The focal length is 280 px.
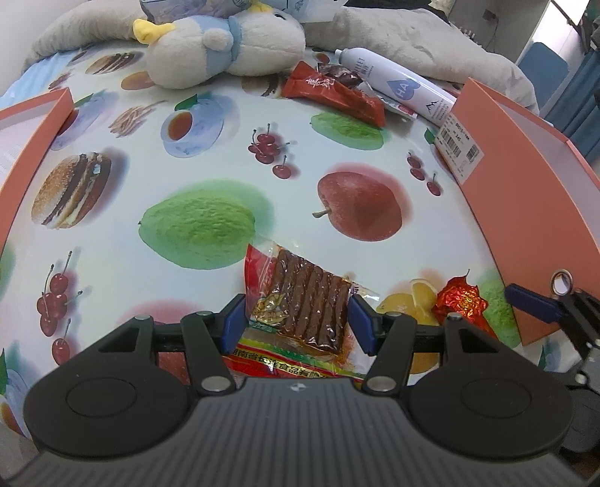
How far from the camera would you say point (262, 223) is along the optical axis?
0.220 metres

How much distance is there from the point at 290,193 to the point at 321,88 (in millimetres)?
179

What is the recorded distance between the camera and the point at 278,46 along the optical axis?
29.5 cm

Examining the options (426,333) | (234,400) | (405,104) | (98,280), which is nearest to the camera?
(234,400)

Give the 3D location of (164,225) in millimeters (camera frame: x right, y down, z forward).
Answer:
(-104, -7, 199)

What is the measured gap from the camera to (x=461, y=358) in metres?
0.061

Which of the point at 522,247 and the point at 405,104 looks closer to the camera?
the point at 522,247

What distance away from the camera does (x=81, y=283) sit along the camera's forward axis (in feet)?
0.511

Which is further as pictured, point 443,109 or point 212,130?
point 443,109

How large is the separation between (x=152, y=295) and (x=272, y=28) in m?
0.330

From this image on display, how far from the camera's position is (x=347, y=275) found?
0.209 m

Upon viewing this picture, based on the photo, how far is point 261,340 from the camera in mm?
139

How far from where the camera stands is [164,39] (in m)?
0.236

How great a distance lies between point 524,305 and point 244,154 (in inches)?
11.19

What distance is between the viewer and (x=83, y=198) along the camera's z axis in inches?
7.61

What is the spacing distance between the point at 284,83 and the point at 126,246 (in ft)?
0.994

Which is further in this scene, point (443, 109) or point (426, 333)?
point (443, 109)

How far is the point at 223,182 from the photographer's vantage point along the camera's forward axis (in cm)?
23.7

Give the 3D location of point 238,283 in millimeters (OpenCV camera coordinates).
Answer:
(-42, 33, 187)

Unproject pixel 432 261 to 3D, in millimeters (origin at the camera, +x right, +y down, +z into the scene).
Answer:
(122, 24, 236)

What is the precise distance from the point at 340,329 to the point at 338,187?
0.502 ft

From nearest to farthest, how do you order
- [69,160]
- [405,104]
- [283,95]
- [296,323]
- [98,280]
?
1. [296,323]
2. [98,280]
3. [69,160]
4. [283,95]
5. [405,104]

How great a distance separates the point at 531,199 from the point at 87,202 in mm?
412
